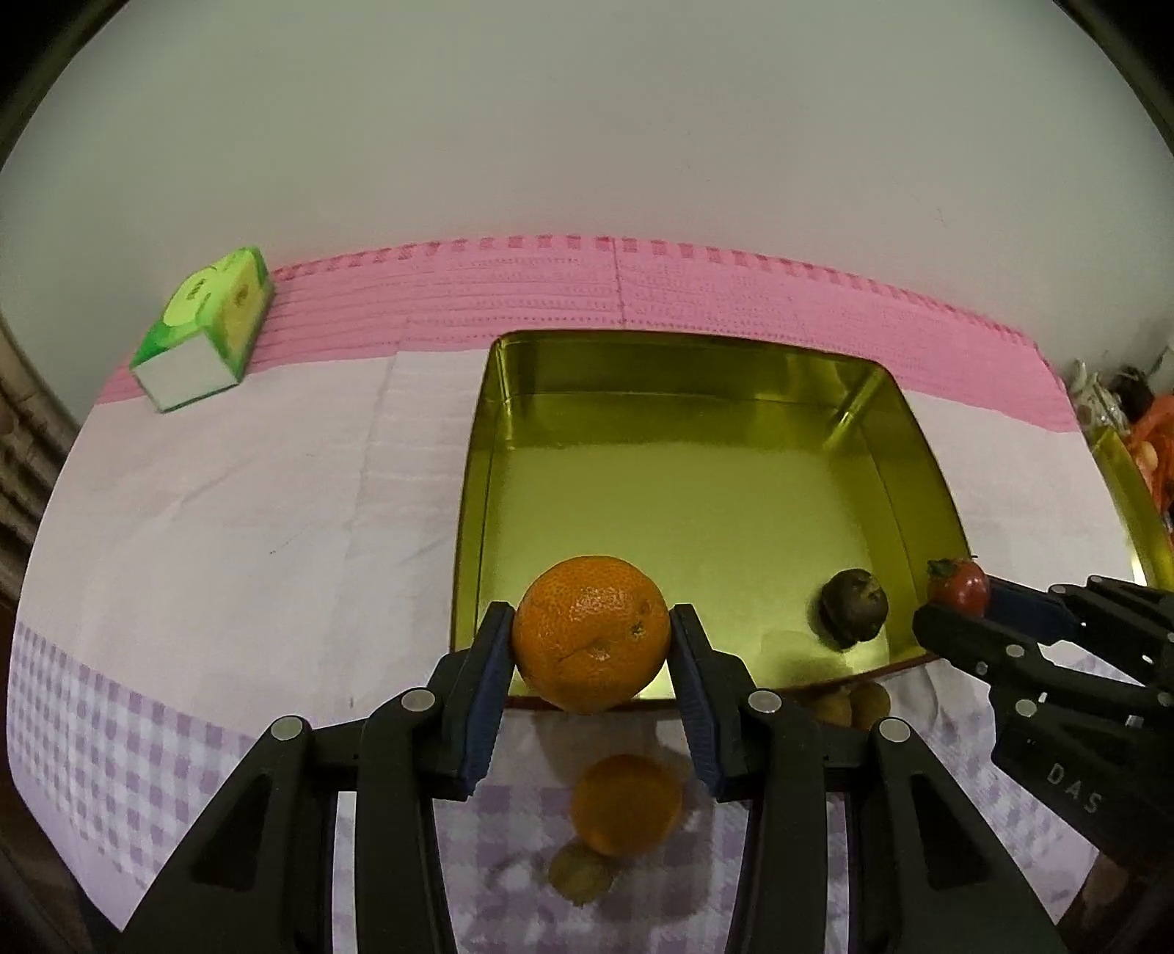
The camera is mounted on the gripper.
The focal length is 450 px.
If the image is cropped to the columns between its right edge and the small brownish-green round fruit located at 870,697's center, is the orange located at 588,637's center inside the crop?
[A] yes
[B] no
B

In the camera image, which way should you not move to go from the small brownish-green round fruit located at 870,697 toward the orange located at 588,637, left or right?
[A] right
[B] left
A

